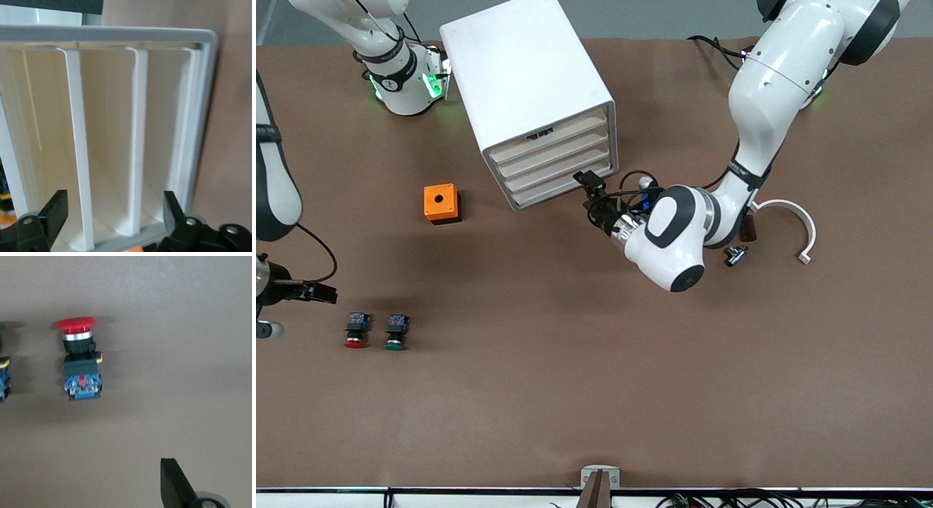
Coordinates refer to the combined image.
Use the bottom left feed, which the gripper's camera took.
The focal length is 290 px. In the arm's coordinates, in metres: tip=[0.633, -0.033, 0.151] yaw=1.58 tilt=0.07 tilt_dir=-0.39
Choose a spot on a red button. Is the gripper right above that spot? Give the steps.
Red button: pixel (80, 361)
Going straight down, the gripper lands at: (86, 393)
Offset right in the image ≈ -0.005 m
Offset up in the image ≈ 0.034 m
Image right, in the arm's axes = (cos(yaw), sin(yaw)) = (cos(1.58), sin(1.58)) = (-0.009, 1.000)
Image up, in the arm's axes = (-sin(yaw), cos(yaw)) = (-1.000, -0.009)
Move = offset right · image right + offset up · image up = -0.005 · (-0.009, 1.000) + 0.034 · (-1.000, -0.009) = (-0.034, -0.005) m
Goal = tip + move = (0.633, -0.033) + (-0.034, -0.005) = (0.599, -0.038) m
Length of the move = √((-0.034)² + (-0.005)²) = 0.034 m
Lined up (within 0.02 m)? 0.034 ≥ 0.02, so no
